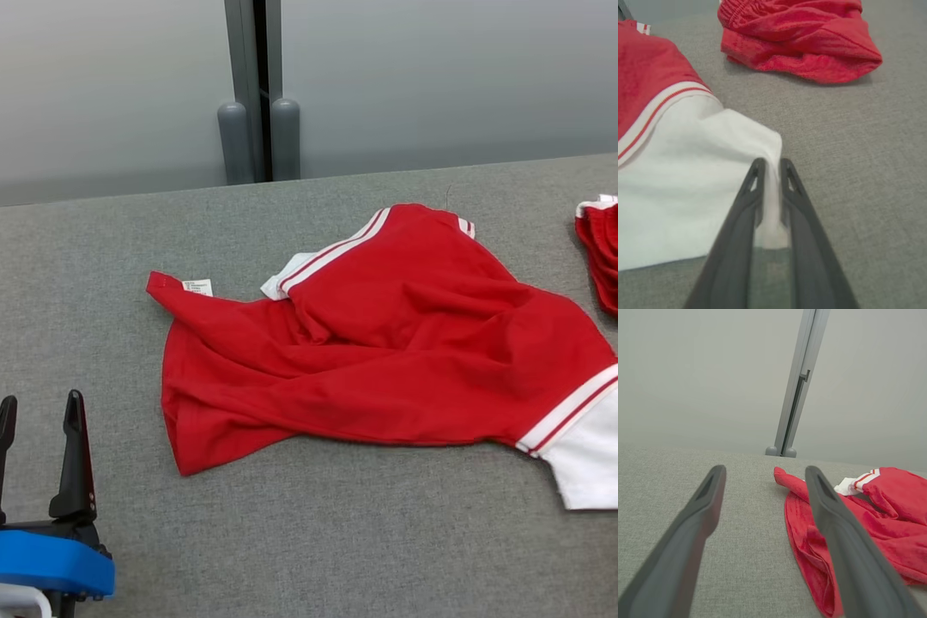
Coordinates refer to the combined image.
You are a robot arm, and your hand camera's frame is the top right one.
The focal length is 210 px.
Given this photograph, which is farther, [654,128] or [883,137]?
[883,137]

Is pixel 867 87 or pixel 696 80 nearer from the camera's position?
pixel 696 80

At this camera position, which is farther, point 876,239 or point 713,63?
point 713,63

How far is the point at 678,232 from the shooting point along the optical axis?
124 millimetres

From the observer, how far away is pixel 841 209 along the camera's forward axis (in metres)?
0.131

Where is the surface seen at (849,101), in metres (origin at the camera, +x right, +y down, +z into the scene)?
(0.064, -0.045, 0.175)

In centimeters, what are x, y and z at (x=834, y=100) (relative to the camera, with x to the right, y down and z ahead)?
(5.3, -4.6, 17.7)

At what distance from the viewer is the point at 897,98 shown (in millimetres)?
174

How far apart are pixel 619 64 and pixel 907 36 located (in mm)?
281

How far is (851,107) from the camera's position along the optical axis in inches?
6.73

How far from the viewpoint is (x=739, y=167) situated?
0.401ft

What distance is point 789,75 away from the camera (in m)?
0.196

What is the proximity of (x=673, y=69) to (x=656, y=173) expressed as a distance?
0.243ft

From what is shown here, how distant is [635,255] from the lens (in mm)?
123

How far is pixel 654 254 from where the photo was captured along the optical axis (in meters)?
0.123

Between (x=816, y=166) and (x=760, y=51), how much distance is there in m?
0.113

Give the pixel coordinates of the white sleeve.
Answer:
(681, 180)

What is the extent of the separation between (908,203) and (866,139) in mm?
51
